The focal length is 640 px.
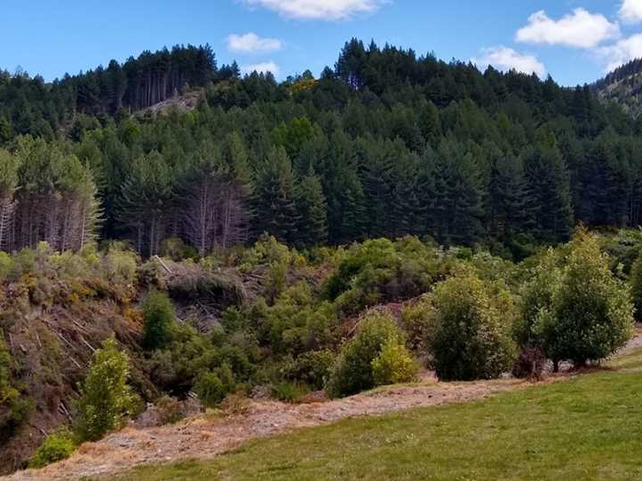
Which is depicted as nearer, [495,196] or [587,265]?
[587,265]

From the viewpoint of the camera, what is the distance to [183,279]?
4723cm

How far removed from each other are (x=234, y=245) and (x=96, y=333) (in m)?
25.5

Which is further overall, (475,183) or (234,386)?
(475,183)

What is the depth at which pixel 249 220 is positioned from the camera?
65.1m

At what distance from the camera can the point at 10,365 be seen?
3235 centimetres

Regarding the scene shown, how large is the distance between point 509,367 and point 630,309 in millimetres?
4612

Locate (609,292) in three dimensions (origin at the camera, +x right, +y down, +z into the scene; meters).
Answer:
(9.82, 1.77, 21.79)

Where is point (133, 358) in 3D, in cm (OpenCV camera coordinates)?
(-1104, 694, 3805)

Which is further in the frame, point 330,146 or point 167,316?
point 330,146

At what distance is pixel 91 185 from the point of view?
60225 millimetres

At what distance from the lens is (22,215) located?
197 feet

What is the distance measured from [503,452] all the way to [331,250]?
161 ft

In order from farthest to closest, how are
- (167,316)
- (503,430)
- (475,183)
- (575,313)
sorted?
(475,183)
(167,316)
(575,313)
(503,430)

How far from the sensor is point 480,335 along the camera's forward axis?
22.8 m

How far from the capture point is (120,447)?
16.0 meters

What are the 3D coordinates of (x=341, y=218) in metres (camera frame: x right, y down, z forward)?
(2.15, -2.29, 67.73)

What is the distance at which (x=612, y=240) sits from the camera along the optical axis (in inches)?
2206

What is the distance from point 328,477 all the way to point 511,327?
1521cm

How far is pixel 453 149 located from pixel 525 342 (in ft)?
171

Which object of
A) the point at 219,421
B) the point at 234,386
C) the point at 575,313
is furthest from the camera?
the point at 234,386

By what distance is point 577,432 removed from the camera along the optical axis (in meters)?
13.1

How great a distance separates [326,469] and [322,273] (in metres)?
39.9
